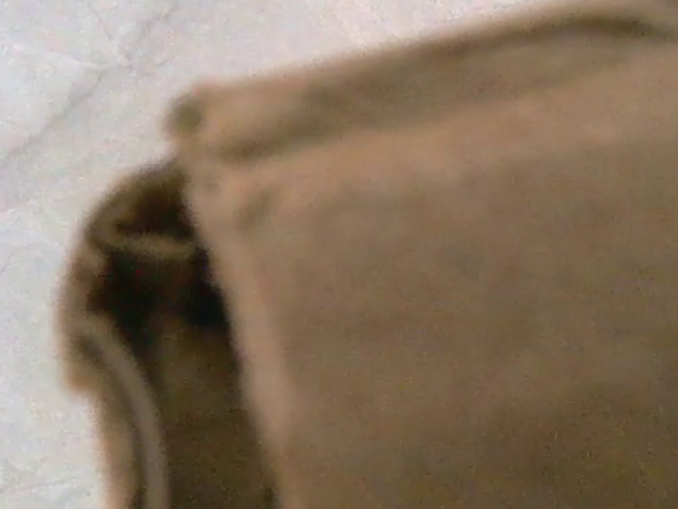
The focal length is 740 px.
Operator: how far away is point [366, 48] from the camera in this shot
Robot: About 29.6 cm
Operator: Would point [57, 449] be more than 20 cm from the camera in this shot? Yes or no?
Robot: Yes
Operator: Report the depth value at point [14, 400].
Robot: About 28.1 cm
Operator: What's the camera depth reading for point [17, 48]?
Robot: About 26.7 cm
